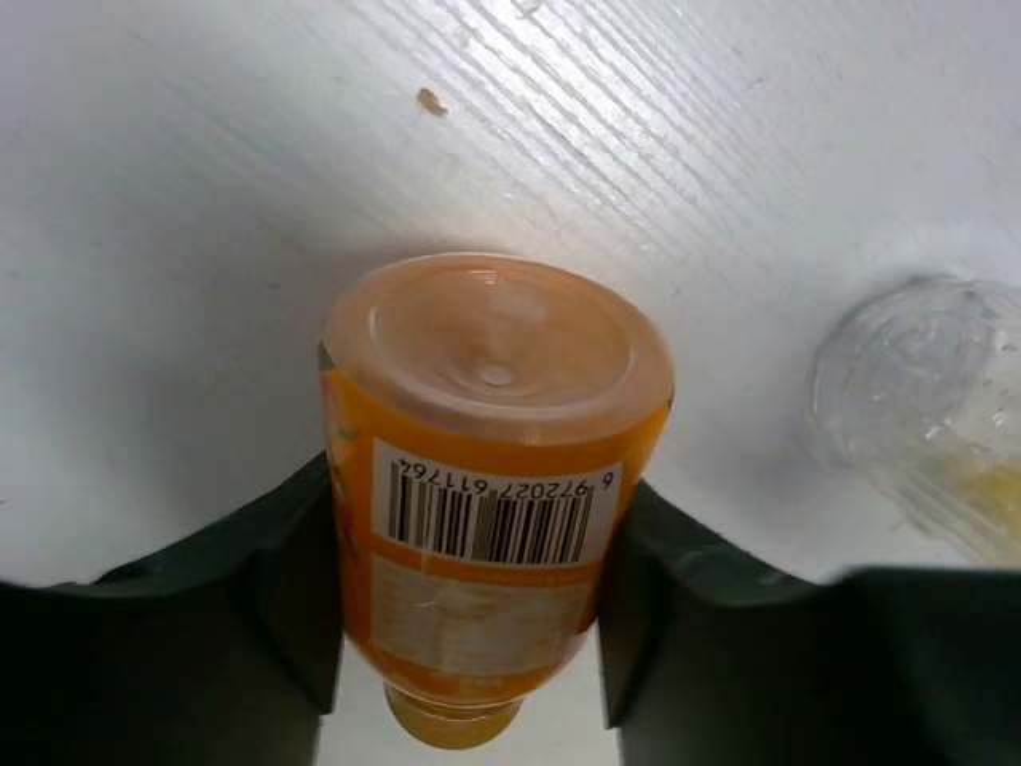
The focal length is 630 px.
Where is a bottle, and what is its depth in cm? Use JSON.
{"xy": [487, 586], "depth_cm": 10.0}
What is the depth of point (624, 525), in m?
0.102
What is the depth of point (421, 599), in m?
0.103
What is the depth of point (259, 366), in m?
0.154
